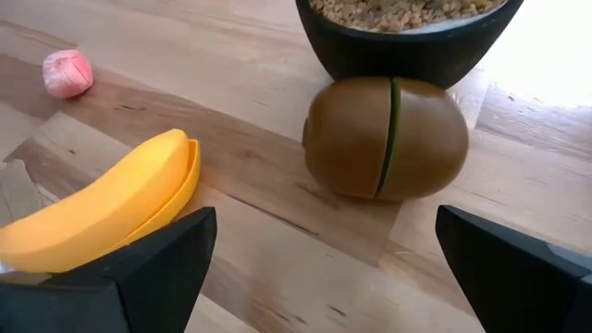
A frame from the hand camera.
Is the pixel column number of the dark pot @ (435, 56) lower than that of the image's centre column?
=> No.
In a 1x2 grid whose cells are indexed by decreasing x, which cell contains the banana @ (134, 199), column 0 or column 1?
=> Column 1.
